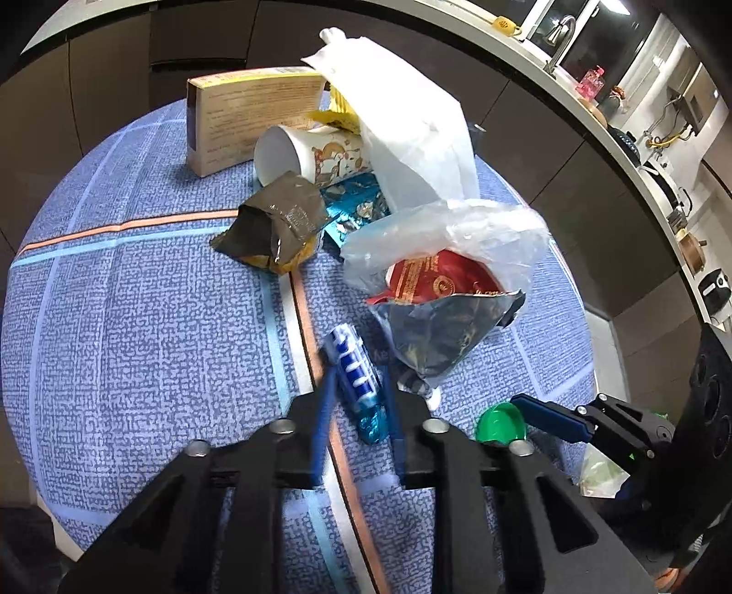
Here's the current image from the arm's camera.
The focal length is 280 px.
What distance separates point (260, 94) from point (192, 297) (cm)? 13.4 cm.
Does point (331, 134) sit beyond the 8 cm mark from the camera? Yes.
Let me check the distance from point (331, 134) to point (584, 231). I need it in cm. 122.2 cm.
